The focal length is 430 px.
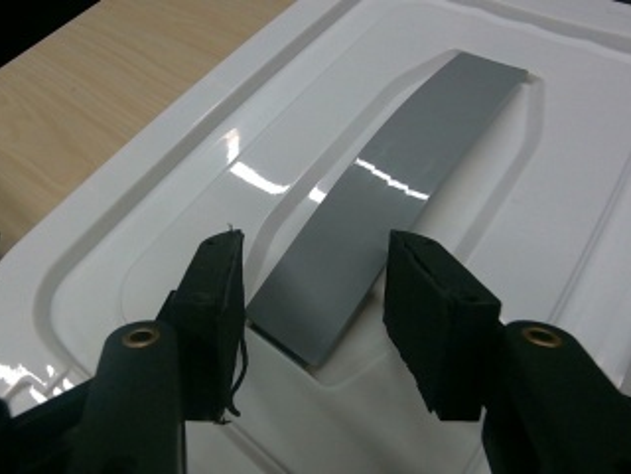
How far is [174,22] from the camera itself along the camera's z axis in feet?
1.318

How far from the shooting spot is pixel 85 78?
367mm

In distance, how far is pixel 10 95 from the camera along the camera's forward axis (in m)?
0.361

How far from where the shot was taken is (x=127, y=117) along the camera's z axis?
0.338m

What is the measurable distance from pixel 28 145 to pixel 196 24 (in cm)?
18.8

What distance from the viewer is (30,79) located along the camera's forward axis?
37.0 centimetres

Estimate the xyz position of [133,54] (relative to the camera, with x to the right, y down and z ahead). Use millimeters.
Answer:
(-168, -168, 379)

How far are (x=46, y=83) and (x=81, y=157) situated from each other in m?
0.107

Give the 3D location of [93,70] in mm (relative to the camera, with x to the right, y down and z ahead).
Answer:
(-201, -151, 371)

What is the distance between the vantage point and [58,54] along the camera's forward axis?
0.386 m

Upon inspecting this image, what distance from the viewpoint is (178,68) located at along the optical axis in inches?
14.43

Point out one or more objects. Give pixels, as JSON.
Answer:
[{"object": "flat grey handle strip", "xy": [399, 210]}]

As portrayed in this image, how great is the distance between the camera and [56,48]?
1.281 ft
